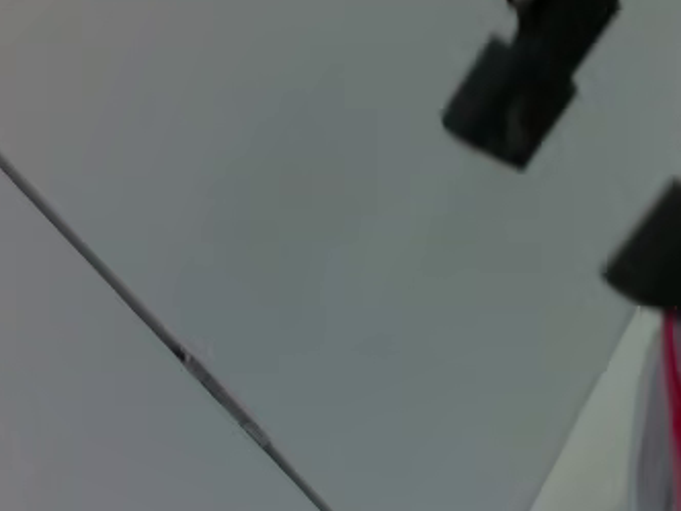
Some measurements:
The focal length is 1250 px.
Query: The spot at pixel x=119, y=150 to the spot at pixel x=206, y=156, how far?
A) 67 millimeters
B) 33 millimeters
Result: B) 33 millimeters
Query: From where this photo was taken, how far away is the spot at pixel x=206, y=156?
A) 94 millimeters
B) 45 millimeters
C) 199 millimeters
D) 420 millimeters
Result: D) 420 millimeters
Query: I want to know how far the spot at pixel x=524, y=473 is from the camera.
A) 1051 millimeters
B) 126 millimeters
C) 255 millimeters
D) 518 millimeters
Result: D) 518 millimeters
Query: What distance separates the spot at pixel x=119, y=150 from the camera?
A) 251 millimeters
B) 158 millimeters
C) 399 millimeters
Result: C) 399 millimeters
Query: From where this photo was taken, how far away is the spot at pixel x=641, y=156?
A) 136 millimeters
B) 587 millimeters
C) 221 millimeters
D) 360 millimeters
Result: B) 587 millimeters
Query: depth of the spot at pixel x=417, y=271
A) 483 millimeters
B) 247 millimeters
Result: A) 483 millimeters
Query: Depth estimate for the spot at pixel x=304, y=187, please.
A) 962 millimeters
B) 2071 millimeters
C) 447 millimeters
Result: C) 447 millimeters
